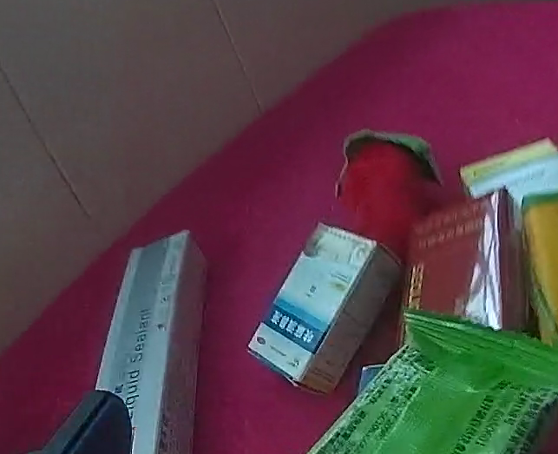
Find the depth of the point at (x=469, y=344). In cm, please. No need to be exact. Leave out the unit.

12

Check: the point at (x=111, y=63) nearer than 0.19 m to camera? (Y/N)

N

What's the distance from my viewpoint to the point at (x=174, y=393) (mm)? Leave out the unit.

236

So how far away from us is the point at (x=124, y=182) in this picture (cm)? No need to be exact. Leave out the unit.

42

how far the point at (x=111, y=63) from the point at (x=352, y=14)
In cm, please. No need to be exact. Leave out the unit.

30

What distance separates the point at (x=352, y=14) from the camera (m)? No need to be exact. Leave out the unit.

0.57

